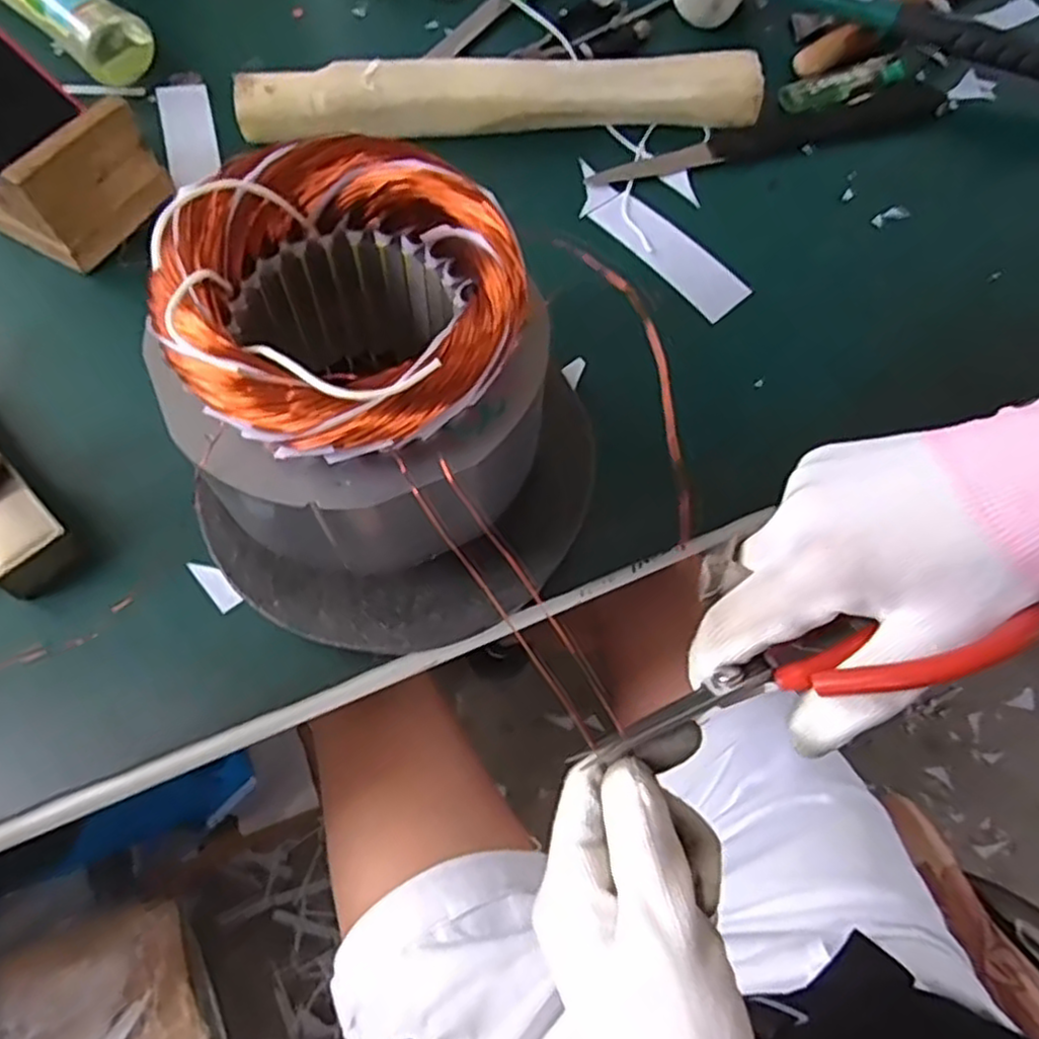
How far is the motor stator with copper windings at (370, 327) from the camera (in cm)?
29.7
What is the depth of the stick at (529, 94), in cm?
48.0
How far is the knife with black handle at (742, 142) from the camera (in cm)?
48.5
